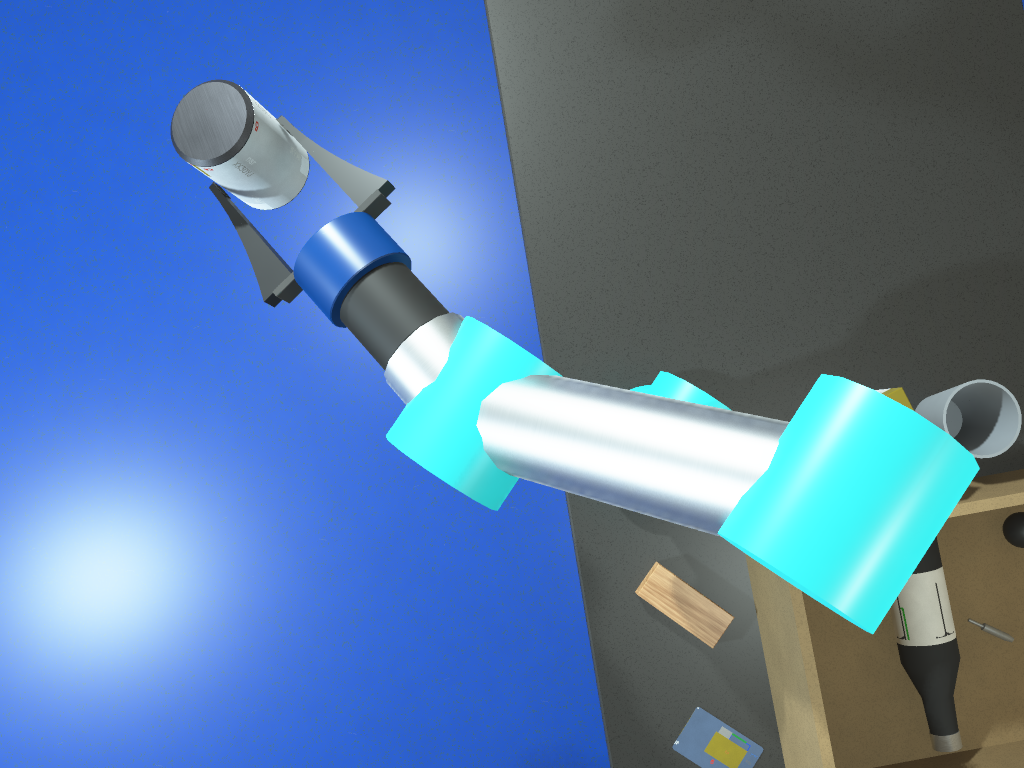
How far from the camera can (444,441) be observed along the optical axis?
2.366 feet

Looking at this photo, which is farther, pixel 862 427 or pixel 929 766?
pixel 929 766

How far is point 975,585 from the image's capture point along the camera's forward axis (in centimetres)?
112.2

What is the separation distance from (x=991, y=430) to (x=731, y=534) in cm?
63.1

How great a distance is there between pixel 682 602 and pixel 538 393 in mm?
492

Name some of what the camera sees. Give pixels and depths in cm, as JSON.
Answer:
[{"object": "card", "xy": [715, 743], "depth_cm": 111.6}, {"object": "bottle", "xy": [930, 646], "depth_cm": 106.1}]

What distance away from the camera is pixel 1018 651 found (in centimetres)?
111.9

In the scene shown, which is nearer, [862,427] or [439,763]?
[862,427]

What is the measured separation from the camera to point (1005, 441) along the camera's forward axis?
1036 mm

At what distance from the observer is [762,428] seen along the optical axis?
601 mm

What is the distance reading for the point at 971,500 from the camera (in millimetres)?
968

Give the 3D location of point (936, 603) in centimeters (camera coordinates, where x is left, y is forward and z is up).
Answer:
(-44.2, 106.3, -22.8)

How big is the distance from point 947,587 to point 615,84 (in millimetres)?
668

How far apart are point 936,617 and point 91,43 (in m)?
1.91

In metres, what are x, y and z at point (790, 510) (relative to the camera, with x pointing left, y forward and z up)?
(-0.149, 0.548, -0.068)

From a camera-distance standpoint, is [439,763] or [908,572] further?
[439,763]

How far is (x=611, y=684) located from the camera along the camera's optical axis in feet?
3.67

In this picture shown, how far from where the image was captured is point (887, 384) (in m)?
1.14
